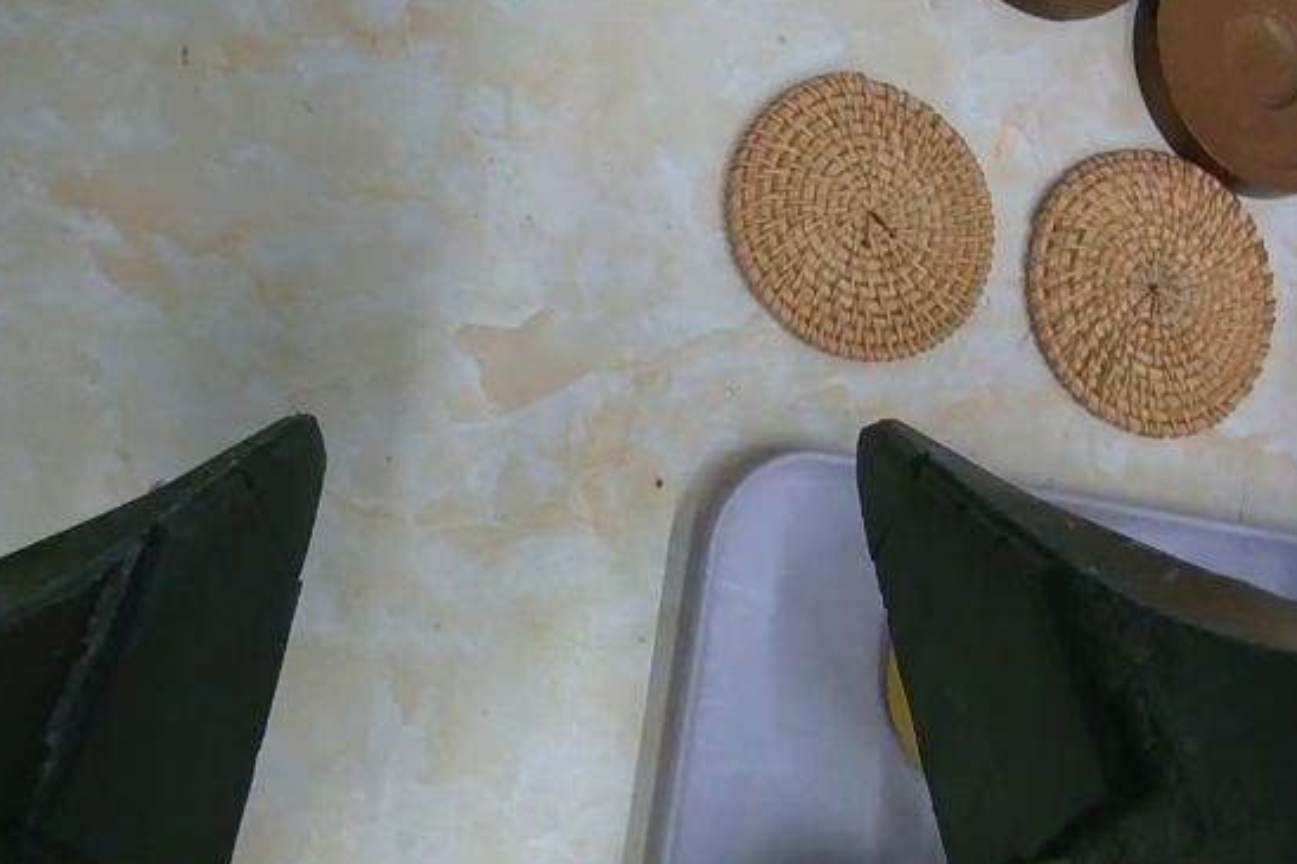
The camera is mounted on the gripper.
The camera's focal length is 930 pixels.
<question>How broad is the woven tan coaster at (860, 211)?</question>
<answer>0.098 meters.</answer>
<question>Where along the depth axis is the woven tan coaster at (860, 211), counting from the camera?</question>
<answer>0.313 meters.</answer>
